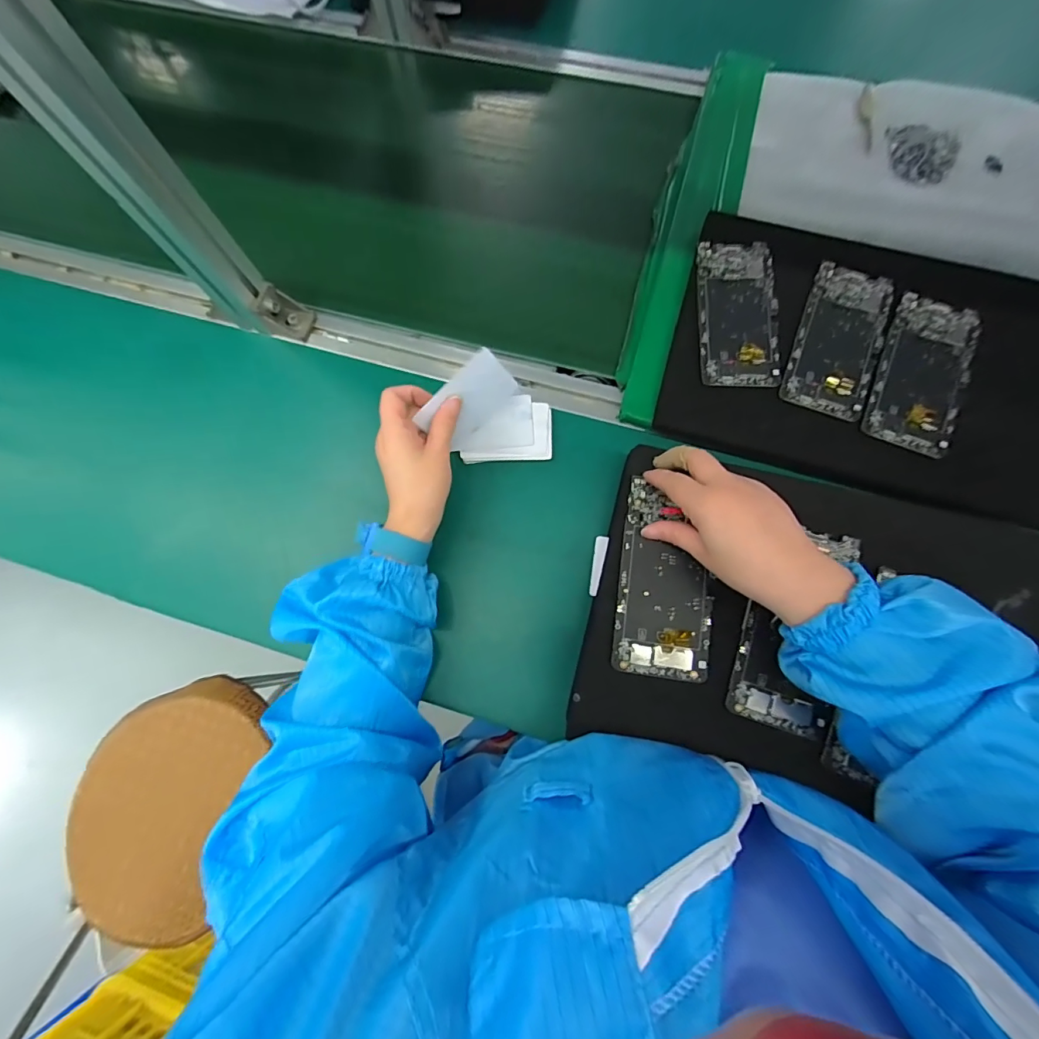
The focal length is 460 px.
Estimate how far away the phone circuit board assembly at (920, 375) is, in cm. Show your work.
Edge pixels: (944, 303), (901, 448)
Actual size: about 14.2 cm
Size in the image = sqrt((944 - 901)^2 + (448 - 303)^2) = 151 px
Depth = focal length * actual size / size in the image = 460 * 14.2 / 151 = 43.3 cm
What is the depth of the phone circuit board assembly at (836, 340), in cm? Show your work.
Edge pixels: (860, 271), (817, 411)
Actual size: about 14.1 cm
Size in the image = sqrt((860 - 817)^2 + (411 - 271)^2) = 146 px
Depth = focal length * actual size / size in the image = 460 * 14.1 / 146 = 44.4 cm
